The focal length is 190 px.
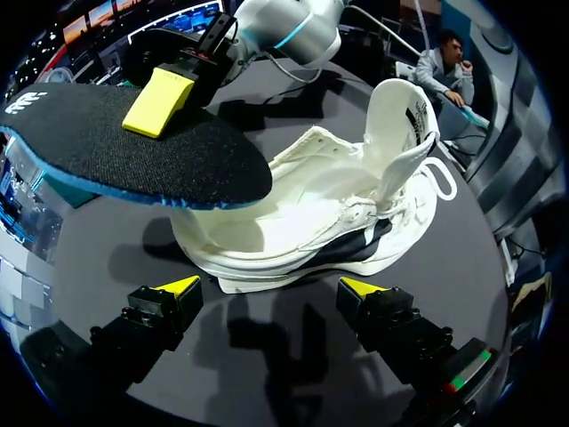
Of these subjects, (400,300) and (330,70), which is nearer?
(400,300)

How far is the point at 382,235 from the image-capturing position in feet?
0.489

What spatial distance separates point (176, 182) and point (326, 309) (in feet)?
0.582

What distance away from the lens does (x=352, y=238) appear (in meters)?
0.129

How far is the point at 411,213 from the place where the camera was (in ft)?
0.509

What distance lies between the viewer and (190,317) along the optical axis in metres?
0.081

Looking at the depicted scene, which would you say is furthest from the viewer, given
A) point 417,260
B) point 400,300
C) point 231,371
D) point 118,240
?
point 118,240

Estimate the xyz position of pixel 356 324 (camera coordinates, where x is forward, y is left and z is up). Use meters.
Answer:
(0.080, -0.040, -0.058)

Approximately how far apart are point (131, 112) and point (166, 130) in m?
0.022

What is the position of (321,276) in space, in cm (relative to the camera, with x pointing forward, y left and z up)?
(18.9, -4.6, -6.7)

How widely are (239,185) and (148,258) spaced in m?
0.209

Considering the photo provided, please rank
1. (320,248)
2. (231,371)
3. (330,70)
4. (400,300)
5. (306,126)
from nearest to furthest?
(400,300) → (320,248) → (231,371) → (306,126) → (330,70)

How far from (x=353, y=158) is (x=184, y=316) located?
0.161 meters

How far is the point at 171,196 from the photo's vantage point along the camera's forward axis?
60 mm

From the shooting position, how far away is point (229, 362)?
143mm

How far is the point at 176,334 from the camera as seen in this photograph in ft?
0.206

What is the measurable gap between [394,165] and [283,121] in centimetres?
30.2

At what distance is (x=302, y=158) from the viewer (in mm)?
140

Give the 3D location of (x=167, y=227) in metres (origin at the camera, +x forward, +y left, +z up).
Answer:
(0.227, 0.153, -0.020)

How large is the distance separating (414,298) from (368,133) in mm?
190

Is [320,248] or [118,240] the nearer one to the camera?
[320,248]

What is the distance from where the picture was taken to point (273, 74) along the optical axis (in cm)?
50.5

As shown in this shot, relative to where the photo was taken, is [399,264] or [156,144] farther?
[399,264]
